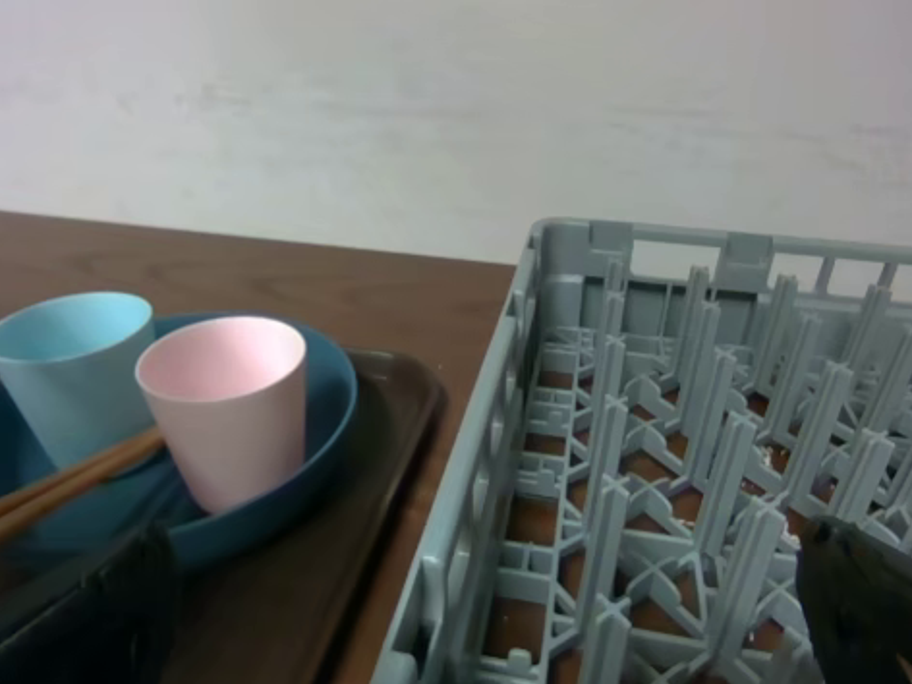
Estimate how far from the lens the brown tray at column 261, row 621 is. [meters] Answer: approx. 0.276 m
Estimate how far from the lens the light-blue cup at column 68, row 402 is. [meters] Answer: approx. 0.297 m
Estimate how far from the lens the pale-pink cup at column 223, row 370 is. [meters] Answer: approx. 0.324 m
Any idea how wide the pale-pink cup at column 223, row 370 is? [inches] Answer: approx. 2.7 in
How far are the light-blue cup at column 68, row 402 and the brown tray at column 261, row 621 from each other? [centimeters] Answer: approx. 13.9 cm
